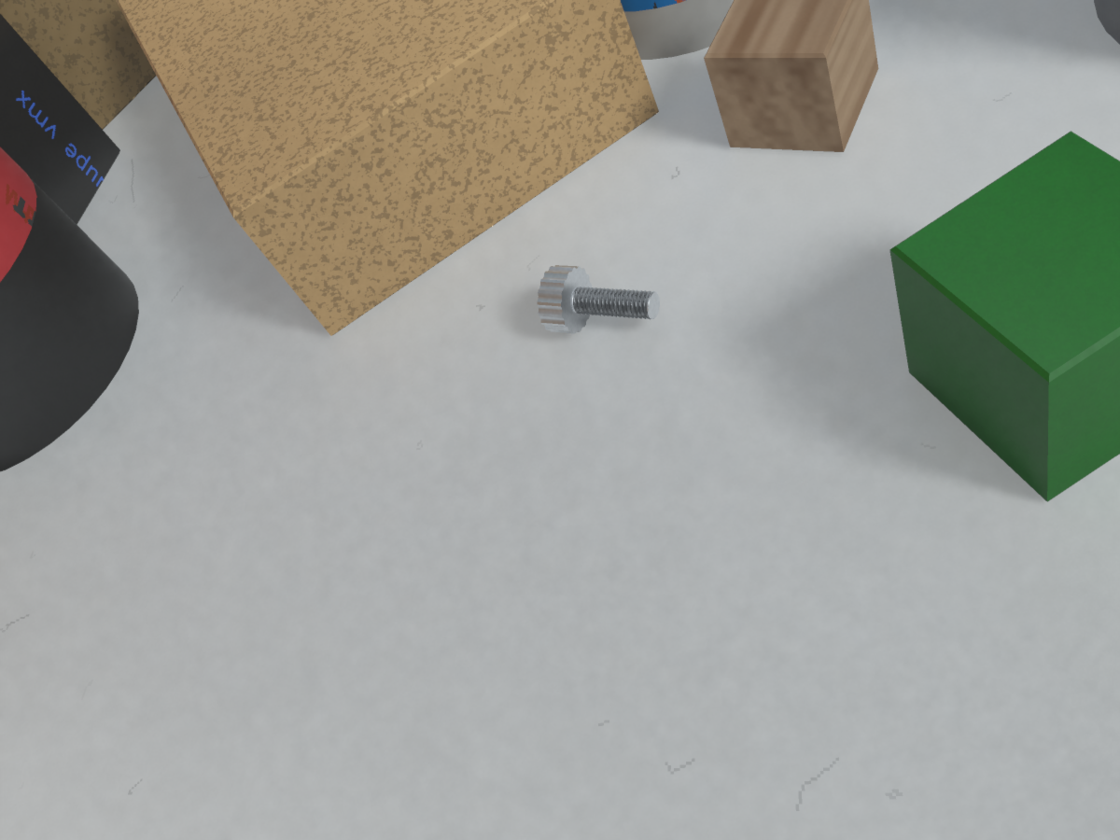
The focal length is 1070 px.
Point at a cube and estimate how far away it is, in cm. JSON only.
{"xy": [1025, 313], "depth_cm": 15.6}
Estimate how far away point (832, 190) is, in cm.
23.1
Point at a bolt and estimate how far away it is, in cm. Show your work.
Location: (581, 301)
Opposite edges: (539, 296), (659, 306)
Size in pixels = sqrt((659 - 539)^2 + (306 - 296)^2) = 120 px
True size ≈ 2.5 cm
Distance from the camera = focal length * true size / size in pixels = 1070 * 2.5 / 120 = 22.3 cm
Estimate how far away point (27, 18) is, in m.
0.332
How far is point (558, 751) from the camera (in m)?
0.181
